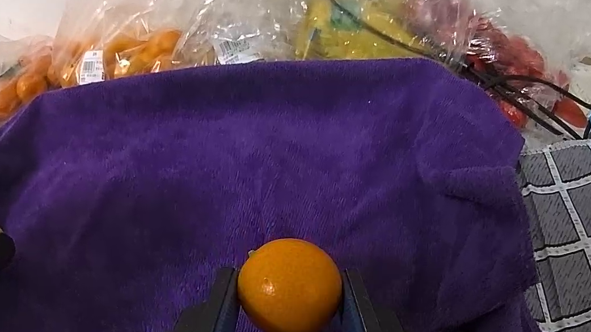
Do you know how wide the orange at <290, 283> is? 32 mm
